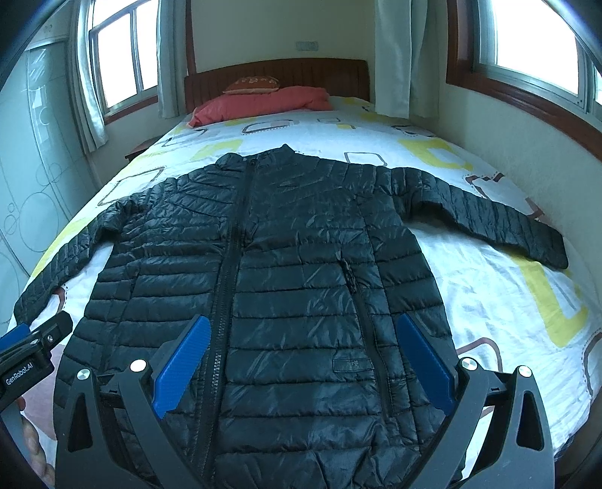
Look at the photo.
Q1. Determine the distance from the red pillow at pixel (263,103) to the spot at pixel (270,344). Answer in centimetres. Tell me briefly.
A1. Somewhere around 132.8 cm.

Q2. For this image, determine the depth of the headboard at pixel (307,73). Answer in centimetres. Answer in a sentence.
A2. The camera is 134.6 cm from the headboard at pixel (307,73).

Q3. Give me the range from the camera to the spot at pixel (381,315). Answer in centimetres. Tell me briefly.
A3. 23.1 cm, roughly.

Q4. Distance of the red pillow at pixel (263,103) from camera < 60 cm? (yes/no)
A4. no

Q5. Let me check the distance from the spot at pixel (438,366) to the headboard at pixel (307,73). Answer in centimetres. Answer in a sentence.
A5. My estimate is 189.2 cm.

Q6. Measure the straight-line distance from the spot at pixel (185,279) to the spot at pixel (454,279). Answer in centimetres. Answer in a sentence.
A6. That's roughly 36.1 cm.

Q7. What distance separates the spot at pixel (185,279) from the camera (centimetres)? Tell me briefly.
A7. Roughly 26.6 cm from the viewpoint.

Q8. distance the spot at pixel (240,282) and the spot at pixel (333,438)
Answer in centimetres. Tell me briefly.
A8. Looks like 19.5 cm.

